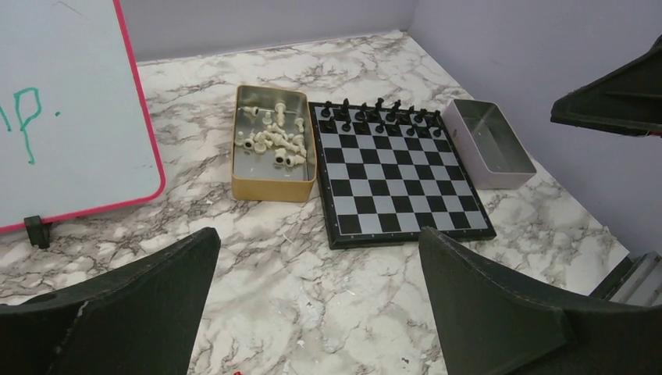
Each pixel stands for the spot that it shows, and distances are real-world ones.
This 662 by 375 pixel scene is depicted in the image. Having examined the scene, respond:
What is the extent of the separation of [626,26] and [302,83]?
570 millimetres

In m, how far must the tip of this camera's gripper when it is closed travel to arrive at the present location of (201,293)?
0.052

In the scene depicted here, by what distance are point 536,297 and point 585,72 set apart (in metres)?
0.753

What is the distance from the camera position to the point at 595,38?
1.991 feet

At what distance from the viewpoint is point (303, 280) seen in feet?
1.443

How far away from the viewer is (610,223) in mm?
681

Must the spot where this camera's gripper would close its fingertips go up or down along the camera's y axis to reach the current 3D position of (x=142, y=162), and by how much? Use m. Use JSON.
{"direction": "up", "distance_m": 0.053}

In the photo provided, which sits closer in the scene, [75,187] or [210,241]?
[210,241]

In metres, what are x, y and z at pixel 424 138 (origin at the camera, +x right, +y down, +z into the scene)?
(0.170, -0.099, 0.636)

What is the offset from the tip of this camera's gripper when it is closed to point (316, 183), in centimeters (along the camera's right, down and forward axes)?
(-2.1, -3.2, 38.6)

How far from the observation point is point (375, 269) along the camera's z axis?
475mm

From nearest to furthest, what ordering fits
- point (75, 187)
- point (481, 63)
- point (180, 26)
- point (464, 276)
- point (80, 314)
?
point (80, 314)
point (464, 276)
point (75, 187)
point (180, 26)
point (481, 63)

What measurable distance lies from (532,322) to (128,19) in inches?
26.21

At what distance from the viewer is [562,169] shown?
2.371ft

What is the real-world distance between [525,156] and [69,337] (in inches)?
28.26

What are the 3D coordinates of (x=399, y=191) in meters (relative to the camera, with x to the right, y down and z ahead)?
(0.105, -0.001, 0.546)

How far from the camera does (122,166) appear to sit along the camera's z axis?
0.393 meters

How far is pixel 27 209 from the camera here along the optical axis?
362 mm

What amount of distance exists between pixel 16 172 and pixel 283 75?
44.3 cm

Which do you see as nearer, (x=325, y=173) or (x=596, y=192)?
(x=325, y=173)

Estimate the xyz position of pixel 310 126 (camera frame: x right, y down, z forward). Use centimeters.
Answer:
(-3.8, -10.5, 54.3)

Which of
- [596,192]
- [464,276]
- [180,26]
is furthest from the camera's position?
[596,192]

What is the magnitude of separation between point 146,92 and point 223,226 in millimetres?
280

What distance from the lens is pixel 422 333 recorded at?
1.443 ft

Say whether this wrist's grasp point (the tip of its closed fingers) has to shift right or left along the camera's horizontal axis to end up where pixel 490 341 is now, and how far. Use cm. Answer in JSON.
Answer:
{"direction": "right", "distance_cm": 4.6}

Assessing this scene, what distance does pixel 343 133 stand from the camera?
0.588m

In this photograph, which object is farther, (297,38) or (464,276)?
(297,38)
